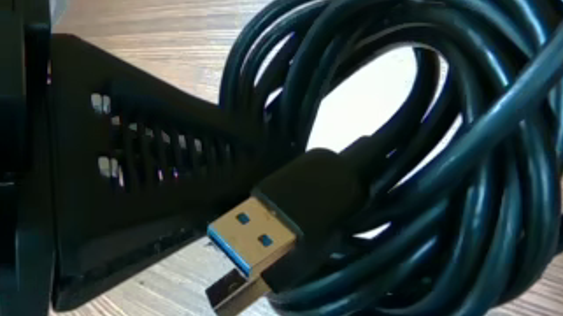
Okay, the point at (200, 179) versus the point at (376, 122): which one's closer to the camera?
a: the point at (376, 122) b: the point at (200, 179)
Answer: b: the point at (200, 179)
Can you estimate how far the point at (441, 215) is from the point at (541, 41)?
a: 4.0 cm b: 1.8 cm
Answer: a: 4.0 cm
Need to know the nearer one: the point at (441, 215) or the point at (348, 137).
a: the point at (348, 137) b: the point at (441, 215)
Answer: b: the point at (441, 215)
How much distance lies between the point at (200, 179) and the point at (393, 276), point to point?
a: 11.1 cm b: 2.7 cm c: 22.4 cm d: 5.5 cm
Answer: d: 5.5 cm
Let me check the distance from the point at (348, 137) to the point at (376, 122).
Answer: 2.0 cm
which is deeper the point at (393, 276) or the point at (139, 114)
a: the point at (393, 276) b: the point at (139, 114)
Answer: b: the point at (139, 114)
